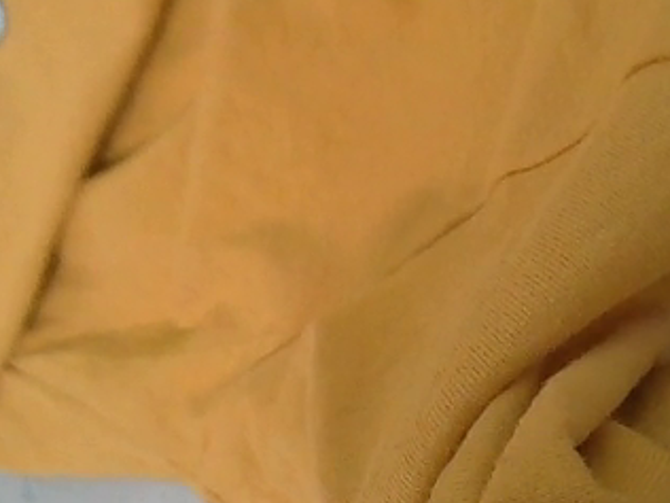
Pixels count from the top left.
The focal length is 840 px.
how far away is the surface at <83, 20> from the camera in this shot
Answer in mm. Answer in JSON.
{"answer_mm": 225}

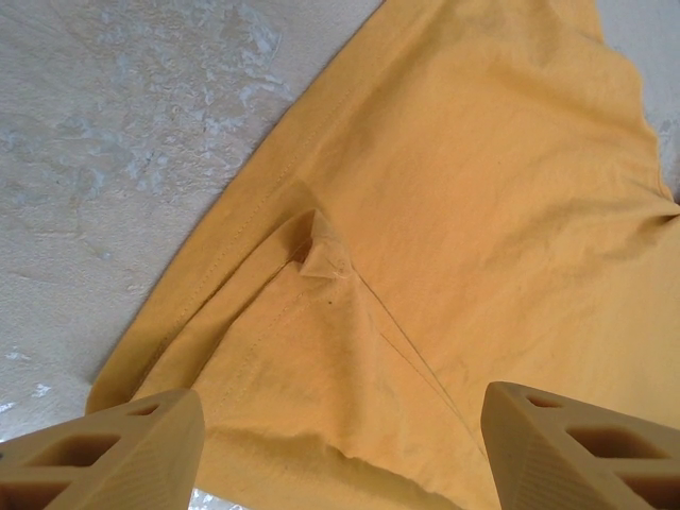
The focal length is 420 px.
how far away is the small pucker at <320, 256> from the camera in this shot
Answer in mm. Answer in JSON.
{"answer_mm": 171}

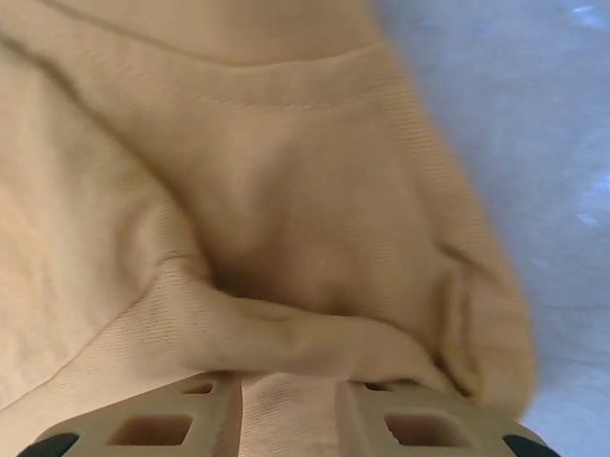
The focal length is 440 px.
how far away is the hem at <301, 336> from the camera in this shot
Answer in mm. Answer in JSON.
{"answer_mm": 83}

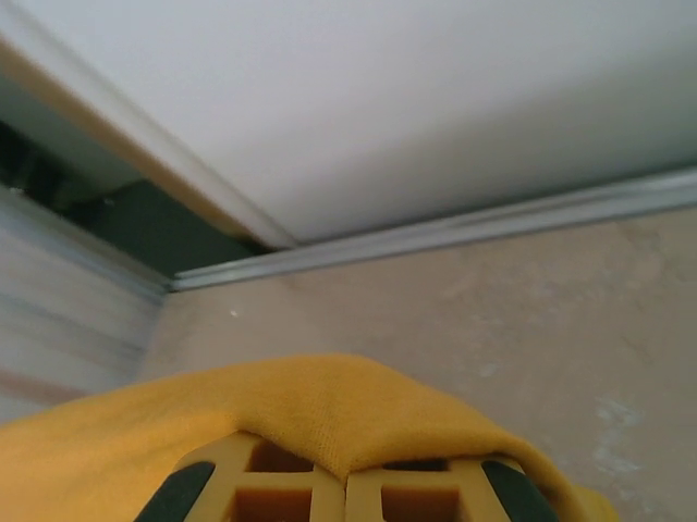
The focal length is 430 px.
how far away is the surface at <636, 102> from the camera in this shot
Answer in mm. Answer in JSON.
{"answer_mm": 429}

